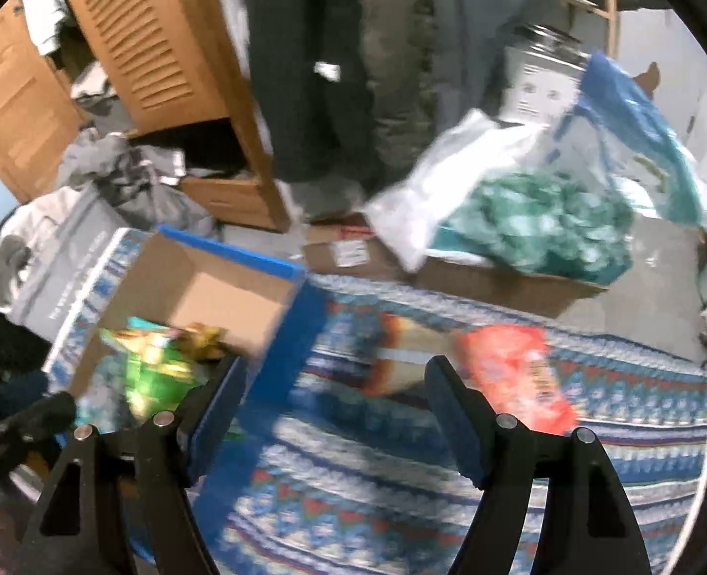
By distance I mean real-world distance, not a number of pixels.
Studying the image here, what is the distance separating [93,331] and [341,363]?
0.295 m

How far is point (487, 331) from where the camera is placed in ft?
0.862

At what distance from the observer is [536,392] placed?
242 mm

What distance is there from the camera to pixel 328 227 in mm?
779

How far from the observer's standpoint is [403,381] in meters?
0.243

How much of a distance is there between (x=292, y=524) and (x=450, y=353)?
223 millimetres

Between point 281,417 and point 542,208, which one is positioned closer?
point 281,417

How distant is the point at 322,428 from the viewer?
267mm

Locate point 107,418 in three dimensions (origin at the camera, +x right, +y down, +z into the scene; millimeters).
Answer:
(-228, 126, 191)

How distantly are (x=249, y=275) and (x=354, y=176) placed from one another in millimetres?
288

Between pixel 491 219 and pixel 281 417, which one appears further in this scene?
pixel 491 219

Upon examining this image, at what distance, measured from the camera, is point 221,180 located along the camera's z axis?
766 millimetres

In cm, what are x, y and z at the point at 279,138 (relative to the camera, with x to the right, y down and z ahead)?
(-12.3, -25.2, 45.4)

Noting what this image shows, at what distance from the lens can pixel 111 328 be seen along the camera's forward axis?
0.905 feet

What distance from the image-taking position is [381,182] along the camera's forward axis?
47.5 cm

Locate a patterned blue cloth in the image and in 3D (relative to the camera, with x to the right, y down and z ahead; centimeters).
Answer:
[396, 479], at (4.3, 18.2, 24.2)

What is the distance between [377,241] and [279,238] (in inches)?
15.33

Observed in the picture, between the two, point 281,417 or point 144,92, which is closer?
point 281,417
